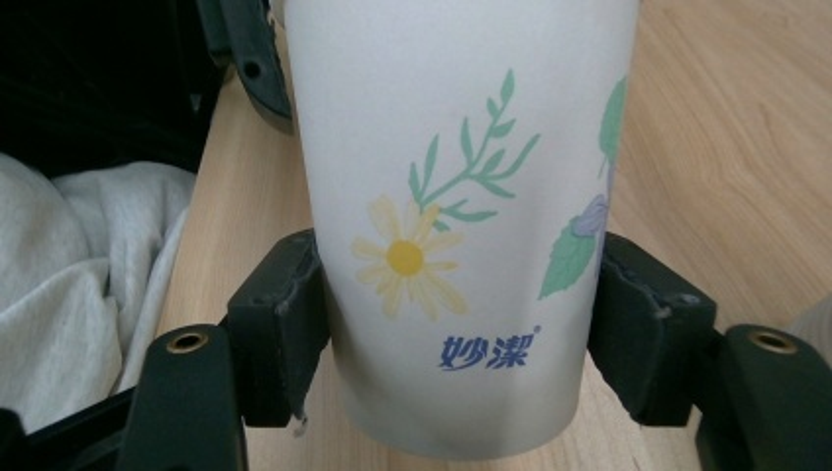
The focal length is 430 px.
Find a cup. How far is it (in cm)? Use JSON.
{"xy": [460, 93], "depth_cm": 5.6}
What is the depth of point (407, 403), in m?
0.079
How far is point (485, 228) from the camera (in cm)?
6.3
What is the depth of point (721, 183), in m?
0.223
